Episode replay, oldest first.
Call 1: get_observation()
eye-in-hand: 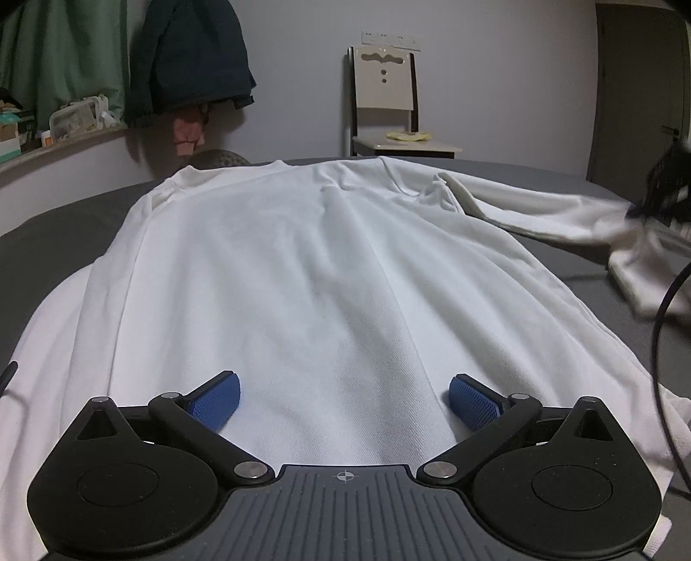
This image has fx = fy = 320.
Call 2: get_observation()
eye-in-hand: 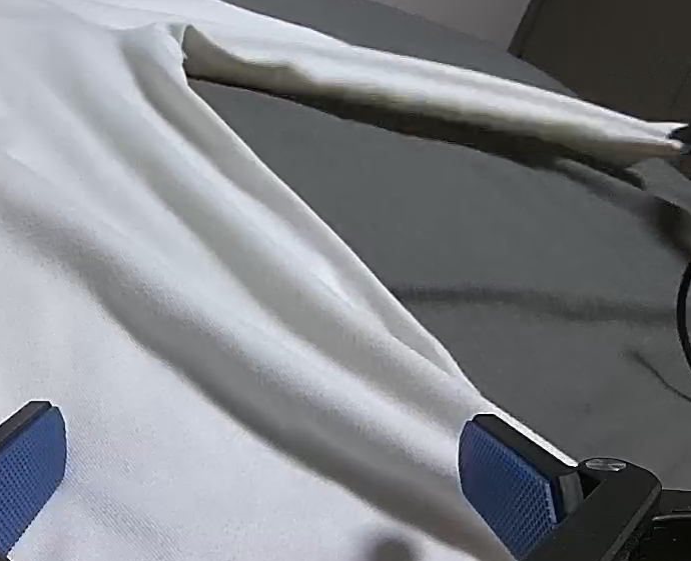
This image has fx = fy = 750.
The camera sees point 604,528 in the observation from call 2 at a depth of 0.089m.
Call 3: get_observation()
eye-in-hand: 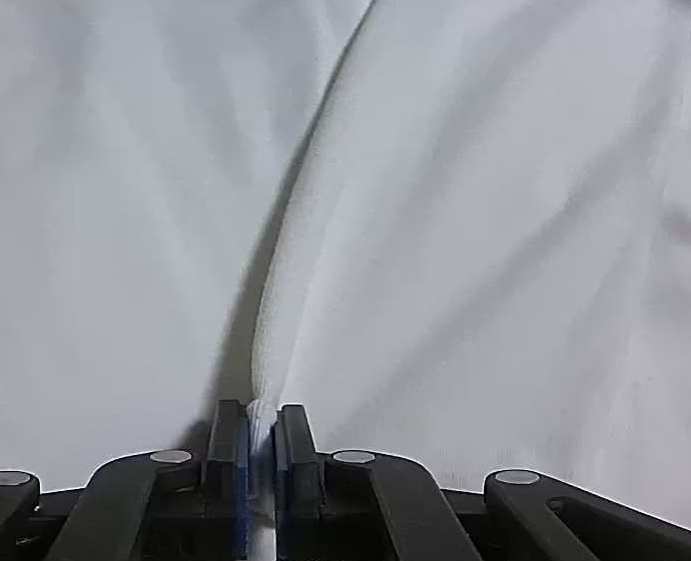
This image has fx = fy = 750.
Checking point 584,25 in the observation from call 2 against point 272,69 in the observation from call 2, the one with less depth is point 272,69 in the observation from call 2.
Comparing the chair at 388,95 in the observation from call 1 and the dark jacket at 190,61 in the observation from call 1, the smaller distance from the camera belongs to the dark jacket.
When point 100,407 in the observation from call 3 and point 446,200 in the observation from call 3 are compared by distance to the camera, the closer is point 100,407 in the observation from call 3.
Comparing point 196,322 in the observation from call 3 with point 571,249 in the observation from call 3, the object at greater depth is point 571,249 in the observation from call 3.
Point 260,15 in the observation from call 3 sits 0.221m from the camera.
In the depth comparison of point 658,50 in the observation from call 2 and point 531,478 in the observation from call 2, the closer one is point 531,478 in the observation from call 2.
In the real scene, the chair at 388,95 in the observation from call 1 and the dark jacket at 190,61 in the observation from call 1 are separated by 0.972m, point to point.
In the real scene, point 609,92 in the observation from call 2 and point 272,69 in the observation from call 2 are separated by 2.594m, point to point.
